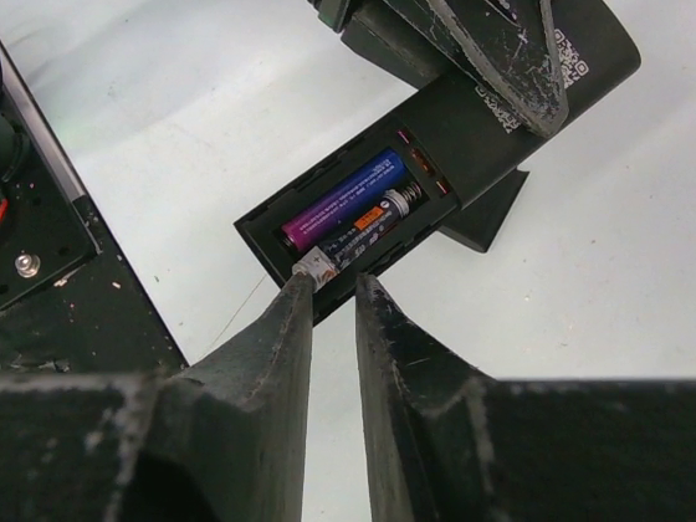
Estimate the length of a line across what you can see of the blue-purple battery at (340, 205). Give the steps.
Physical size ≈ 4.4 cm
Edge pixels: (288, 244), (402, 160)
Apparent size = sqrt((402 - 288)^2 + (244 - 160)^2) = 142 px
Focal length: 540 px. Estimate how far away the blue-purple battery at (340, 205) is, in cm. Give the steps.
Distance from the camera = focal length * physical size / apparent size = 540 * 4.4 / 142 = 16.7 cm
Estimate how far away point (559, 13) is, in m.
0.18
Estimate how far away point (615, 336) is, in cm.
29.9
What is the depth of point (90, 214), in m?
0.34
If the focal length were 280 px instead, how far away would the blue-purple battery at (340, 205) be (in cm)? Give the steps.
Distance from the camera = focal length * physical size / apparent size = 280 * 4.4 / 142 = 8.7 cm
